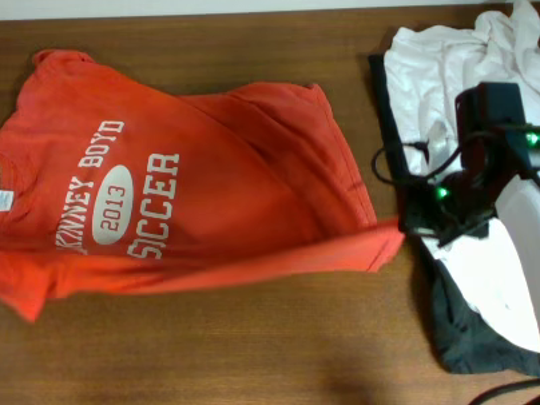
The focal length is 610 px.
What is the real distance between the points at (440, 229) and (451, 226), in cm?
1.3
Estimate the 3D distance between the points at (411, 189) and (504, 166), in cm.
17.4
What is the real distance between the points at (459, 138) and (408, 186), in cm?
8.4
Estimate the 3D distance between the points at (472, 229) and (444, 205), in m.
0.068
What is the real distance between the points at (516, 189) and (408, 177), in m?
0.194
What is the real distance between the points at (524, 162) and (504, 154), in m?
0.018
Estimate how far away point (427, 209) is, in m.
0.688
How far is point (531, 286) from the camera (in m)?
0.494
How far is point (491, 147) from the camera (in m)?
0.538
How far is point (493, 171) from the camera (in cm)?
54.0
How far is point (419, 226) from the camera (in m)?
0.685
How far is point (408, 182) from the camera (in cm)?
69.8
